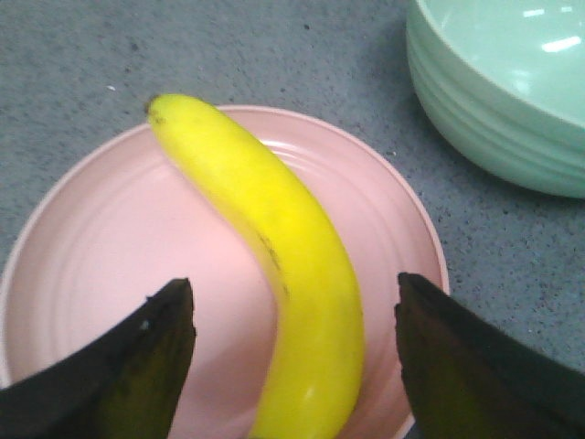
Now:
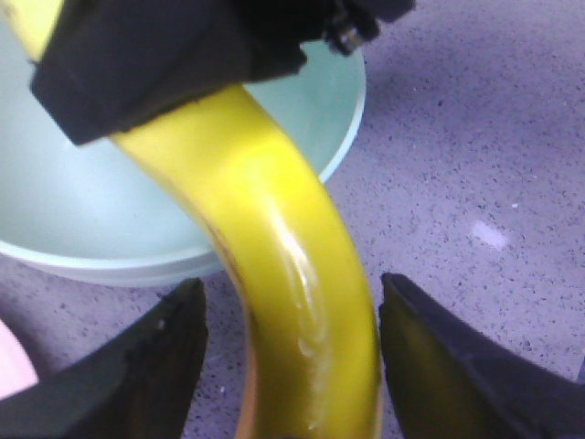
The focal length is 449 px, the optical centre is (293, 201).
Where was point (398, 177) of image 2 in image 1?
out of view
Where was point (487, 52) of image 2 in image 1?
out of view
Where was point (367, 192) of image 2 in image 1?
out of view
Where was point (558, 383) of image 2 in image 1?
on the gripper
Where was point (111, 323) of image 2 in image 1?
[459, 219]
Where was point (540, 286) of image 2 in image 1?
out of view
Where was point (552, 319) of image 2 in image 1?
out of view
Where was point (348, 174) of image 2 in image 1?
out of view
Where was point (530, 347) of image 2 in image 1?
out of view
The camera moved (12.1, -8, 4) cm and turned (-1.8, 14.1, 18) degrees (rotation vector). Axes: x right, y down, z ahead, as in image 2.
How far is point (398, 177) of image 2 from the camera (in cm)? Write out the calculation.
Match in image 1: out of view, so can't triangulate
Estimated depth ~ 30.0 cm
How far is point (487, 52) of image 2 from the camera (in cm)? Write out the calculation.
Match in image 1: out of view, so can't triangulate
Estimated depth ~ 37.4 cm
